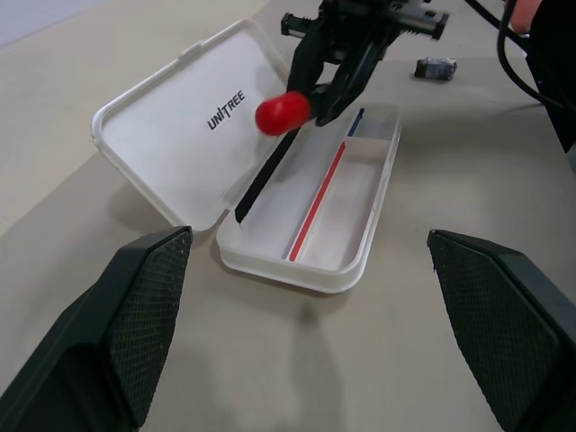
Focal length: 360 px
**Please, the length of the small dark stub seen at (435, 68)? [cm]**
3.9

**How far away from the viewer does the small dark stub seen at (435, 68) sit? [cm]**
36.3

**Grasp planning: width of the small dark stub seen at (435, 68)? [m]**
0.022

